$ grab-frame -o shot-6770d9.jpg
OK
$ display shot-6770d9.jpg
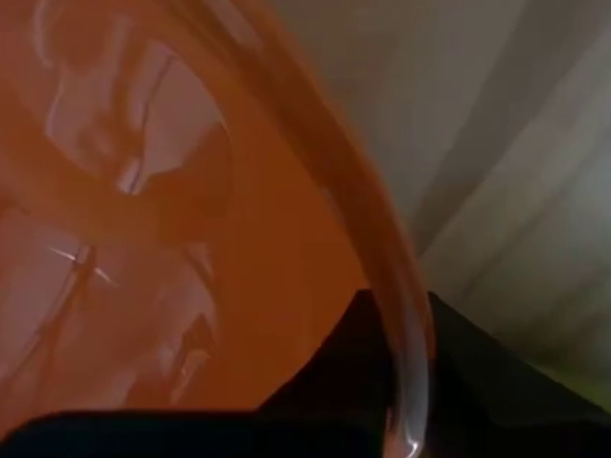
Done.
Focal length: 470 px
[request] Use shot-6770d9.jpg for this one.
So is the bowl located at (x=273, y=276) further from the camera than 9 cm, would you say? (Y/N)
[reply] Y
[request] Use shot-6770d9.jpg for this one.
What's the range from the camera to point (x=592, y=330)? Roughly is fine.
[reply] 19 cm
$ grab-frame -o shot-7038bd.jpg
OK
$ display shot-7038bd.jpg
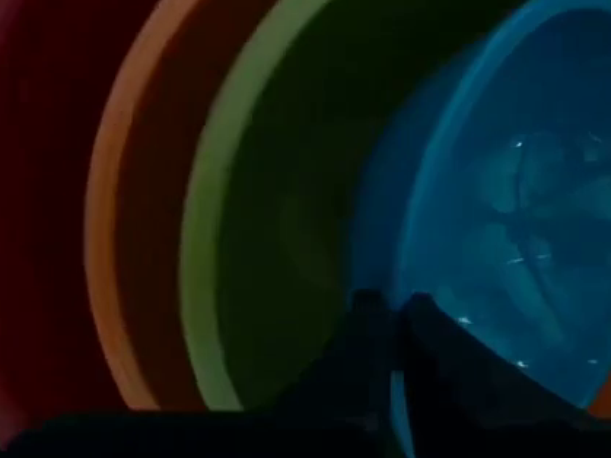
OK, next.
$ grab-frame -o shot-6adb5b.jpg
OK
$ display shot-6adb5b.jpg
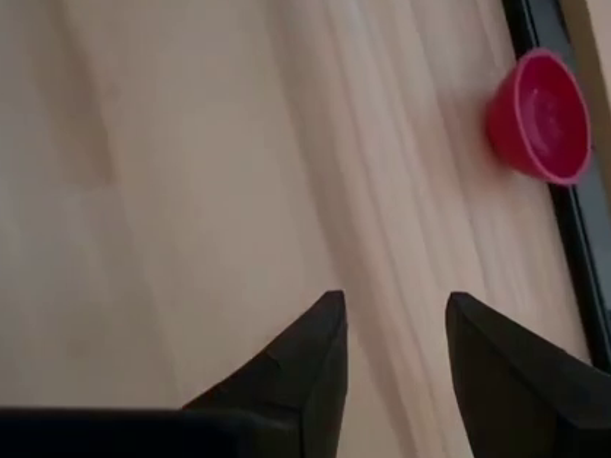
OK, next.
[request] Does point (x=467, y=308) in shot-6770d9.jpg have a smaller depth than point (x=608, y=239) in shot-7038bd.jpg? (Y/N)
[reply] N
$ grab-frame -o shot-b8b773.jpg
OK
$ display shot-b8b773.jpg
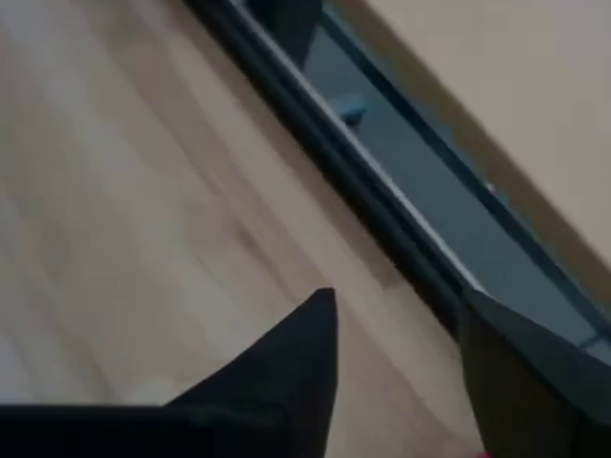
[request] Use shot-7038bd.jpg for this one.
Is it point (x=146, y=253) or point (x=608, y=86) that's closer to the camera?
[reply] Point (x=146, y=253)
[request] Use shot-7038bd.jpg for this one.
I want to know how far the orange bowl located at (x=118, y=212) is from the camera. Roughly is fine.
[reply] 12 cm
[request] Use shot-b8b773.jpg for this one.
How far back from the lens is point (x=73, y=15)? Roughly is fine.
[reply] 32 cm
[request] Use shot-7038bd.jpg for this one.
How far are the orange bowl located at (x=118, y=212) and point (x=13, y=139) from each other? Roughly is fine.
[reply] 3 cm
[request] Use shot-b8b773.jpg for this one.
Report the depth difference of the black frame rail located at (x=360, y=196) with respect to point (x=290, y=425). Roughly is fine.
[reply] 22 cm
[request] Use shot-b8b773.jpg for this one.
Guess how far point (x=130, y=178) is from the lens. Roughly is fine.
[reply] 27 cm
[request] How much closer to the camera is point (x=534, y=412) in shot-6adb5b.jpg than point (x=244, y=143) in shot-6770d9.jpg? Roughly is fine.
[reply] 8 cm
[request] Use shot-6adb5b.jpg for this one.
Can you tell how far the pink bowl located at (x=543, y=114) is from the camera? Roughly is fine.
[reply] 41 cm
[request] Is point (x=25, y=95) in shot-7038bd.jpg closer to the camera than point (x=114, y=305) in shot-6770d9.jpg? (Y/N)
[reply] Y
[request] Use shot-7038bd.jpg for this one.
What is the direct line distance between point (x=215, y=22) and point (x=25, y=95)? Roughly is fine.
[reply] 5 cm
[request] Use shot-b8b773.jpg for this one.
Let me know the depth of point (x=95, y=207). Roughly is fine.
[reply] 25 cm
